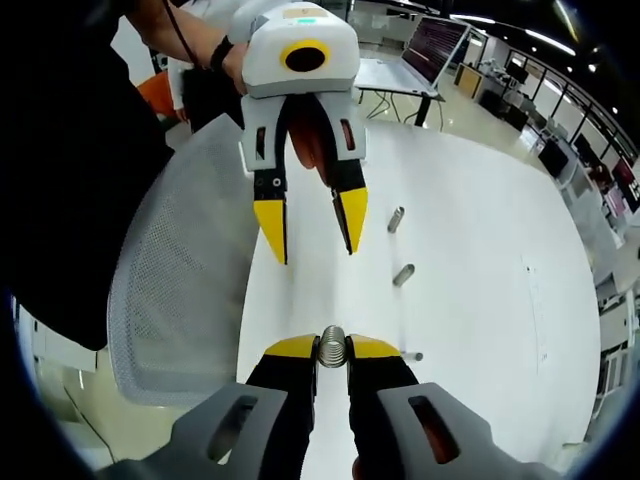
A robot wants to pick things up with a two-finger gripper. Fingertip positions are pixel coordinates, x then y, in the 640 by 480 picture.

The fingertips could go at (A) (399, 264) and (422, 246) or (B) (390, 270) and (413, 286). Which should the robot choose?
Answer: B

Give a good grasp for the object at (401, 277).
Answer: [[393, 268], [411, 286]]

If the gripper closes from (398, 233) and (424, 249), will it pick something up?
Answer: No

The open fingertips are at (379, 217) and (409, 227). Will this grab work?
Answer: Yes

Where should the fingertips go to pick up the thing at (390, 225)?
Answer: [[382, 213], [408, 229]]

